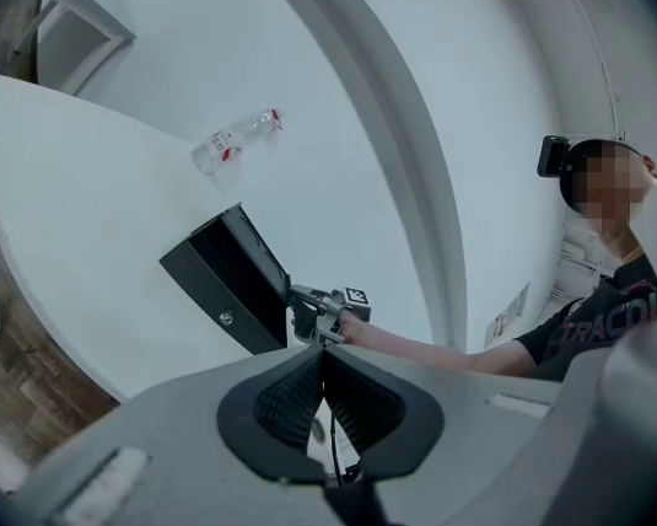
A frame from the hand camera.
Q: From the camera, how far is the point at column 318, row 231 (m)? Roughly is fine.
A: 0.67
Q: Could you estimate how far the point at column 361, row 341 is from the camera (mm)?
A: 338
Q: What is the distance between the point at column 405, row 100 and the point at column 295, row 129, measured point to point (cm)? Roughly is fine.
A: 39
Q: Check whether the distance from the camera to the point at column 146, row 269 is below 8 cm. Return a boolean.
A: False
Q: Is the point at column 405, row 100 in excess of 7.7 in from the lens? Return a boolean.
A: True
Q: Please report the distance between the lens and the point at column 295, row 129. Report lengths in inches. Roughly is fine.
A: 20
